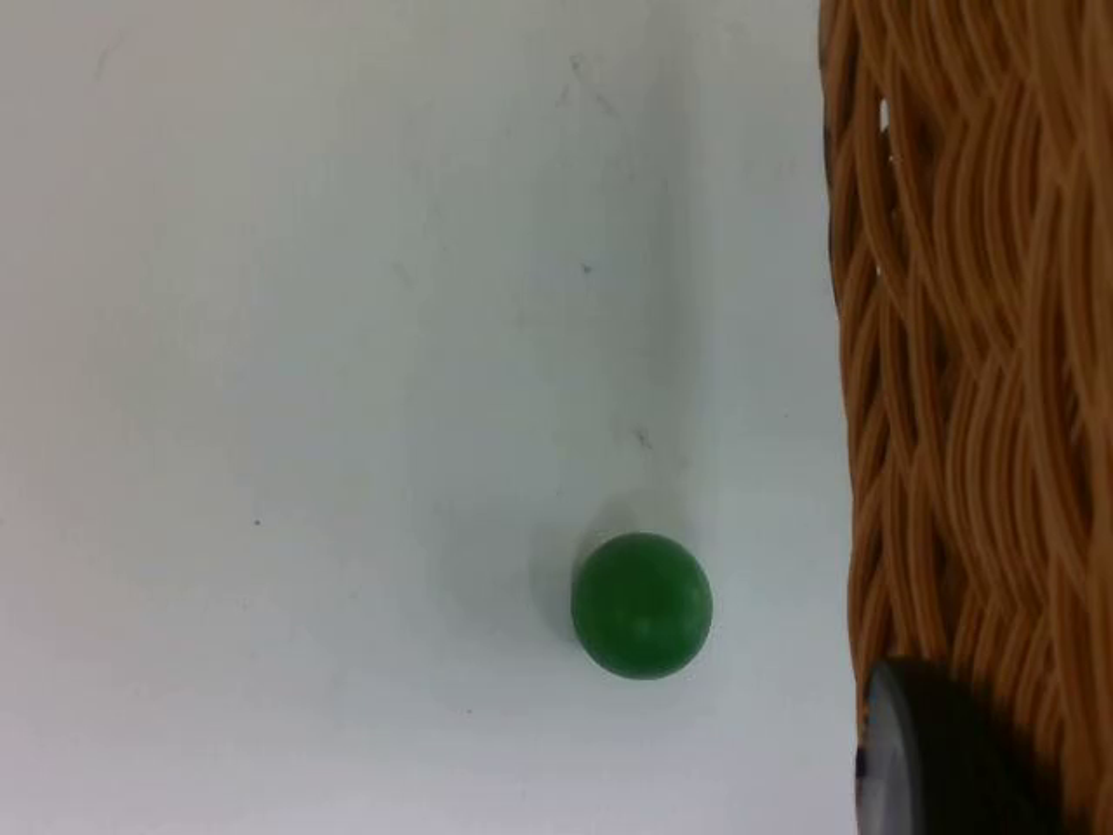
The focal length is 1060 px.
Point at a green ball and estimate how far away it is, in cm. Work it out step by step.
Pixel: (639, 590)
Edge pixels: (642, 533), (642, 679)
Size in the image = 679 - 533 = 146 px
Real size ≈ 4.5 cm
Depth = focal length × real size / size in the image = 1060 × 4.5 / 146 = 32.7 cm
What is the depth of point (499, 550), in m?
0.329
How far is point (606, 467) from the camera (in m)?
0.349
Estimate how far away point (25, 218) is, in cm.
28.1
